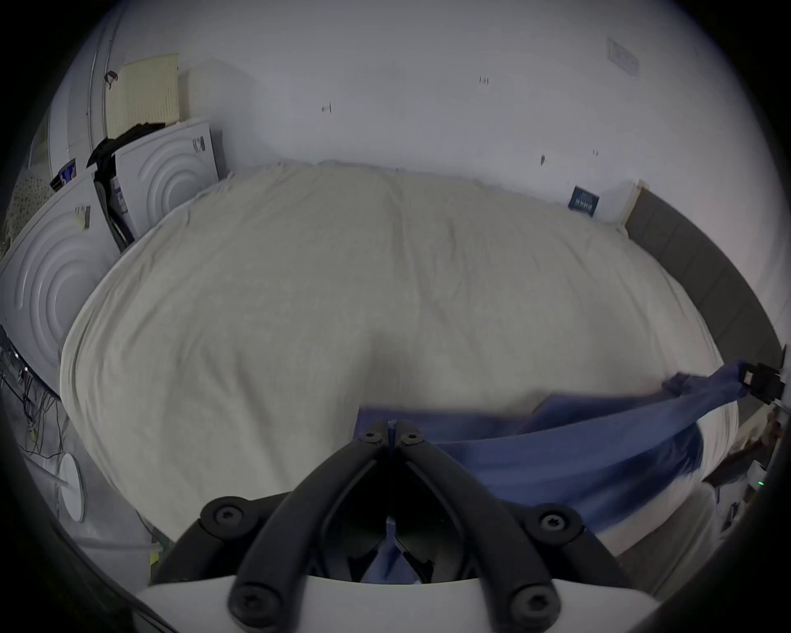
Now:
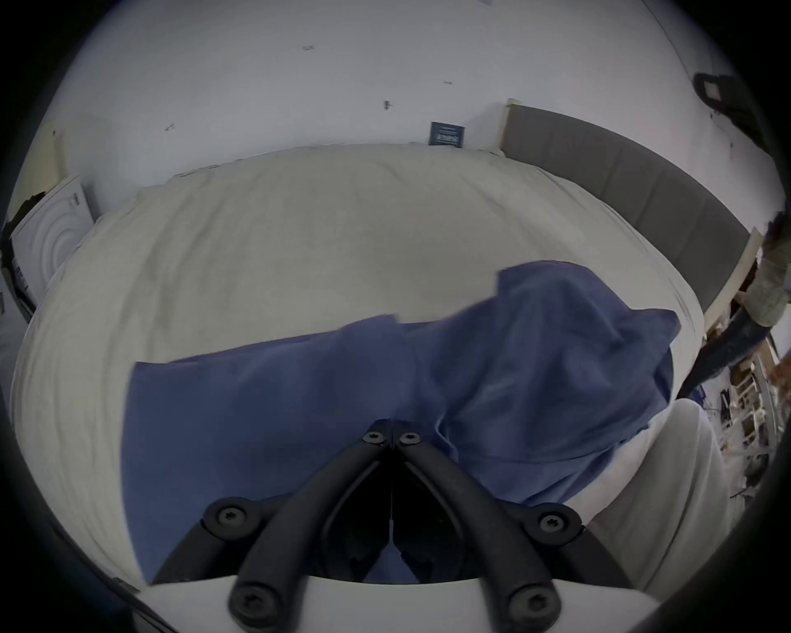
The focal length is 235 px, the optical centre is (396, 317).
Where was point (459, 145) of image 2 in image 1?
[591, 213]
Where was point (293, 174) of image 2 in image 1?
[505, 232]
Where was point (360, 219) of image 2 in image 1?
[585, 317]
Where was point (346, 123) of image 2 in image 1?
[505, 166]
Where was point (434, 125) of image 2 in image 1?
[576, 190]
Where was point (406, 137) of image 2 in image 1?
[551, 196]
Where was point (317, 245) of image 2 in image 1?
[572, 337]
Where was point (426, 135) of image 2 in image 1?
[568, 198]
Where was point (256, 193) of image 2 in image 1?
[490, 247]
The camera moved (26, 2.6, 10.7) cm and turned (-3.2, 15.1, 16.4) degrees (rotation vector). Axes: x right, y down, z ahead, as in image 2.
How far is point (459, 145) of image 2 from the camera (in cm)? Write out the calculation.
Same point in image 1: (591, 213)
Lens distortion: too large to triangulate
Depth by eye ≈ 94.5 cm
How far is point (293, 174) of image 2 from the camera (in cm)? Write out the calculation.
Same point in image 1: (505, 232)
Lens distortion: too large to triangulate
Depth by eye ≈ 39.1 cm
